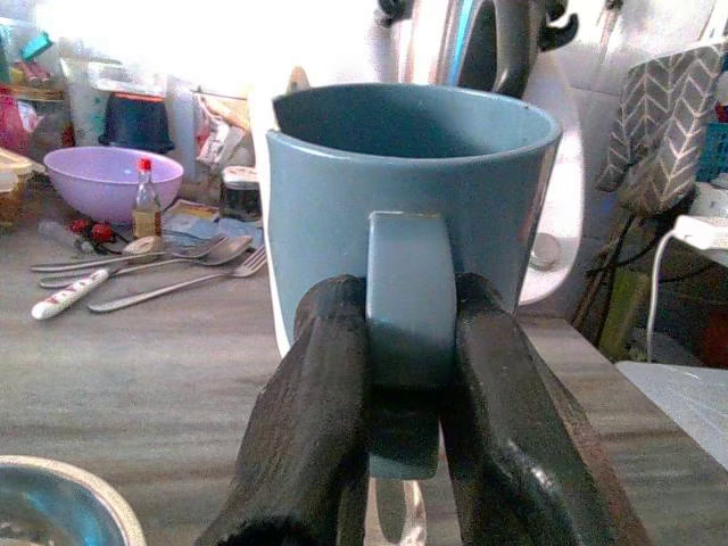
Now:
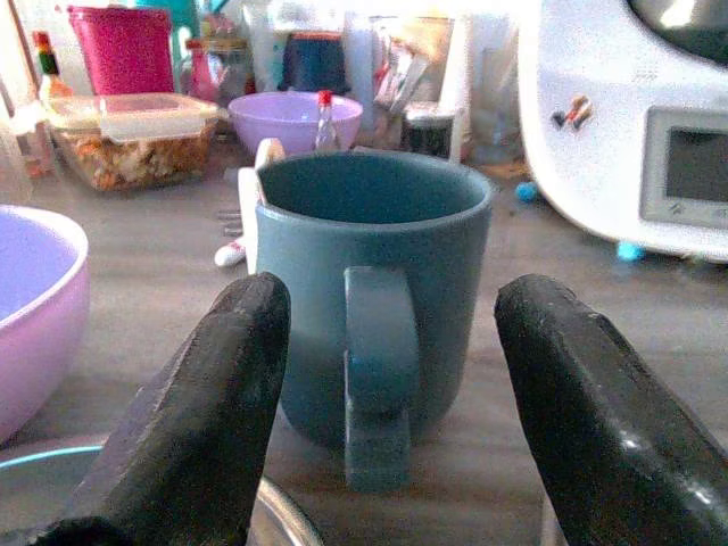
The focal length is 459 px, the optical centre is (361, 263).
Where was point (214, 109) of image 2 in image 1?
[28, 165]
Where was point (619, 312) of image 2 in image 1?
hidden
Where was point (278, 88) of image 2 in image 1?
[98, 140]
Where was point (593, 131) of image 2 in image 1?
hidden
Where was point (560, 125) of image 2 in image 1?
hidden
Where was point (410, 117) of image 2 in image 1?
[226, 180]
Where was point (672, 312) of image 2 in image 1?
hidden
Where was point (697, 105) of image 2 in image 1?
hidden
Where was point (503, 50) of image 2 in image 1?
hidden
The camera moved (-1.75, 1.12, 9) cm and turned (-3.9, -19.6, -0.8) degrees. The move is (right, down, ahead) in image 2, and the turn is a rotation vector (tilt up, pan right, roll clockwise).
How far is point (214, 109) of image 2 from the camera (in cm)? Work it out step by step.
Same point in image 1: (28, 165)
Lens distortion: small
Without the rotation = (28, 165) rotated by (3.9, 19.6, 0.8) degrees = (225, 147)
Disparity in y = 147 - 109 = 38 px
Pixels from centre = 147 - 263 = -116 px
Depth = (focal length * move down - pixels from centre * move ahead) / disparity = (459 * 1.12 - (-116) * 9) / 38 = (514.08 - (-1044)) / 38 = 1558.08 / 38 = 41.0 cm
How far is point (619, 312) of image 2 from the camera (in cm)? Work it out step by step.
Same point in image 1: hidden, so can't triangulate
Depth by eye ≈ 25.1 cm
